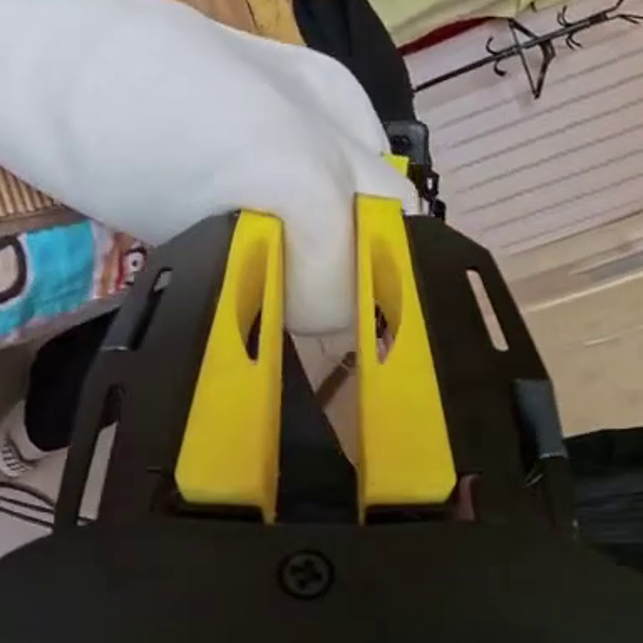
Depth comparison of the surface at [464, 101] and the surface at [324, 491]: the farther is the surface at [464, 101].
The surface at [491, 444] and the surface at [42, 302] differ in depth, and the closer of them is the surface at [491, 444].
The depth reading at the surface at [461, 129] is 2.50 metres.
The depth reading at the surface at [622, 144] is 2.22 metres.
